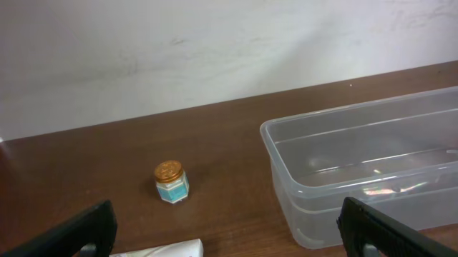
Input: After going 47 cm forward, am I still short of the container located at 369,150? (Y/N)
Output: N
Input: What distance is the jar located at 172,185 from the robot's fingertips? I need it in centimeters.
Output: ~23.7 cm
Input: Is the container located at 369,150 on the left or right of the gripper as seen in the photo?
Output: Right
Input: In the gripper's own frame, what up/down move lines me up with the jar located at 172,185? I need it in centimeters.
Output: Down 13.6 cm
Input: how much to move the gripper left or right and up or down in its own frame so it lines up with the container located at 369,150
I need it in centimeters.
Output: Right 20.6 cm; down 10.7 cm
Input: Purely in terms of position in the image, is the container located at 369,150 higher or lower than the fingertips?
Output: Higher
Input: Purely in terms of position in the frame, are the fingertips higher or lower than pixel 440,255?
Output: Higher
